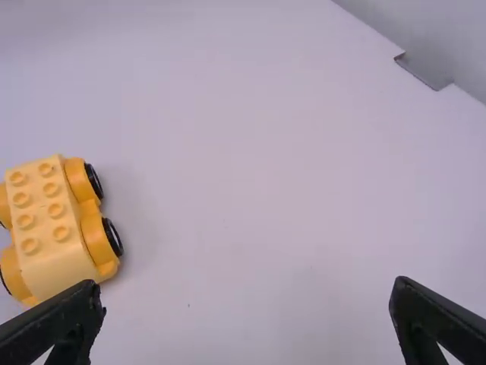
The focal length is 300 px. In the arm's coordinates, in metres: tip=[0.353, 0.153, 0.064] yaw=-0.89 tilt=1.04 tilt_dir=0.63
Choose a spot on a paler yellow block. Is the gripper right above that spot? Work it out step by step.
Paler yellow block: pixel (64, 243)
Going straight down, the gripper lands at: (232, 336)
Offset right in the picture ≈ -0.095 m
Offset up in the picture ≈ 0.041 m
Picture right, in the arm's axes = (cos(yaw), sin(yaw)) = (cos(-0.89), sin(-0.89)) = (0.629, -0.777)
Picture up, in the arm's axes = (-sin(yaw), cos(yaw)) = (0.777, 0.629)
Move = offset right × picture right + offset up × picture up = -0.095 × (0.629, -0.777) + 0.041 × (0.777, 0.629) = (-0.028, 0.100) m
Goal = tip + move = (0.353, 0.153) + (-0.028, 0.100) = (0.325, 0.253) m
Distance to move = √((-0.028)² + 0.100²) = 0.104 m
Lined up (within 0.02 m)? 0.104 ≥ 0.02, so no
